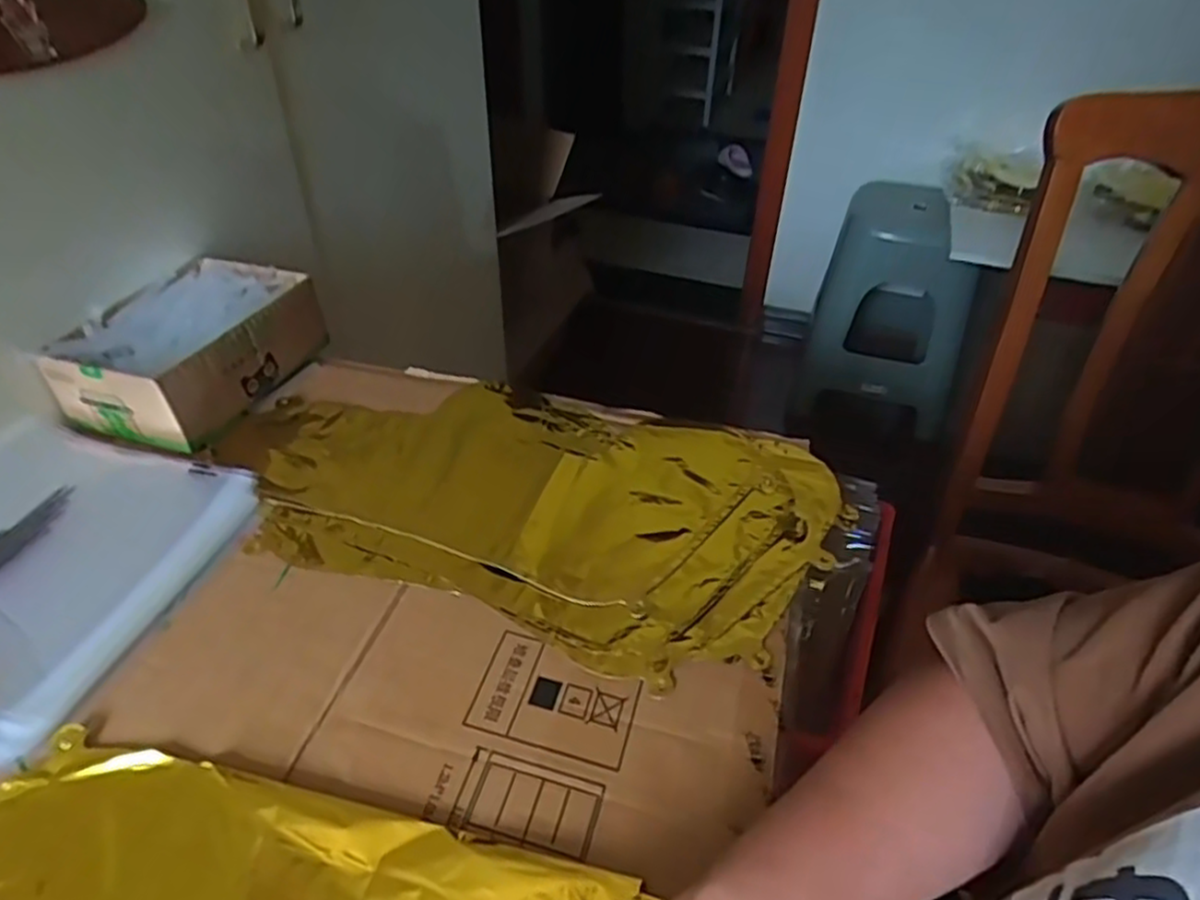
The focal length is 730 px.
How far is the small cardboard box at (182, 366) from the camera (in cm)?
62.7
